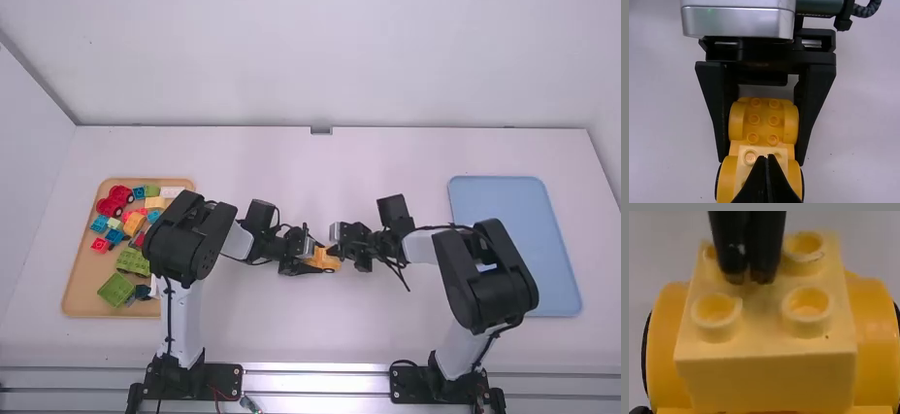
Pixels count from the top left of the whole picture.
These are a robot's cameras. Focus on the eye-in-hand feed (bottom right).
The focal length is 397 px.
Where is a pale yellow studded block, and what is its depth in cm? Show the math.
Location: (770, 377)
Opposite edges: (681, 322), (855, 324)
Span in pixels = √((855 − 681)² + (324 − 322)²) = 174 px
Real span ≈ 3.3 cm
Distance from the camera = focal length × real span ÷ span in pixels = 397 × 3.3 ÷ 174 = 7.5 cm
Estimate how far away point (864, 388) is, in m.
0.09
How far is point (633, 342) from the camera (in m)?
0.12
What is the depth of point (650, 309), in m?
0.13
